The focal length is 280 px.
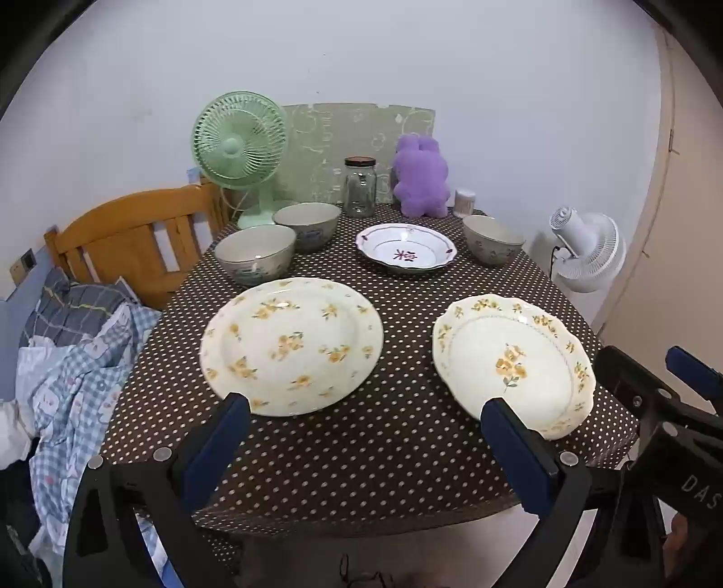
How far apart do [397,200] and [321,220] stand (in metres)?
0.31

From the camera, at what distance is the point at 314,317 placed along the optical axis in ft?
1.15

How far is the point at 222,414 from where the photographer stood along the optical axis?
0.09 metres

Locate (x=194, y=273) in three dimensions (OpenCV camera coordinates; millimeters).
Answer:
(-319, -78, 448)

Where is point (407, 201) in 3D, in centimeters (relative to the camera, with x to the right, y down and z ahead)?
(10.4, -27.4, 62.7)

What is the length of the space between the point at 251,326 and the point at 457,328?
256mm

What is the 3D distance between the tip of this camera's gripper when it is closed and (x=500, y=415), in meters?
0.07

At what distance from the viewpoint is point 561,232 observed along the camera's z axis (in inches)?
25.32

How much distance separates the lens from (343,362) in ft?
0.92

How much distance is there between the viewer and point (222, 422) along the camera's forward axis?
0.268 ft

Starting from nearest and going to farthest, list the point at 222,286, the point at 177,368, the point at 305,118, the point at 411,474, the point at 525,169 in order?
the point at 411,474, the point at 177,368, the point at 222,286, the point at 305,118, the point at 525,169

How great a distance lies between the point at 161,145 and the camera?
52.0 centimetres

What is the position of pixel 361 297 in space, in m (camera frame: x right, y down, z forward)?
(-0.003, -0.022, 0.345)

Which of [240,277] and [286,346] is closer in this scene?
[286,346]

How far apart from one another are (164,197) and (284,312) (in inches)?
25.15

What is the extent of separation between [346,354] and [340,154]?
581 millimetres

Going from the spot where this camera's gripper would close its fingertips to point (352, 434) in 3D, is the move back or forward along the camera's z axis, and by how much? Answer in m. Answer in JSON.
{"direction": "forward", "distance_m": 0.114}

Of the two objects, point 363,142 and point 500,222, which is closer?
point 500,222

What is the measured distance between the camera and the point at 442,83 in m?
0.52

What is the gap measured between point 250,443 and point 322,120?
706 millimetres

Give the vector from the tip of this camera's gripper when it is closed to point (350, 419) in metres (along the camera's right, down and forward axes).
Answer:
(-0.013, 0.067, 0.126)

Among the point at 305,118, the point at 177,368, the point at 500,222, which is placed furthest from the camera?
the point at 305,118

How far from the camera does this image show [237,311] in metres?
0.33

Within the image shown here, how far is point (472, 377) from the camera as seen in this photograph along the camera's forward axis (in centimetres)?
28.5

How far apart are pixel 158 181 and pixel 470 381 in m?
0.92

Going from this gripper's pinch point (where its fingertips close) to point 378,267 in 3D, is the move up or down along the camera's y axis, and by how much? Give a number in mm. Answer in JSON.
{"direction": "up", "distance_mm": 113}

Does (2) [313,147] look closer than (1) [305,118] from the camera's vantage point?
No
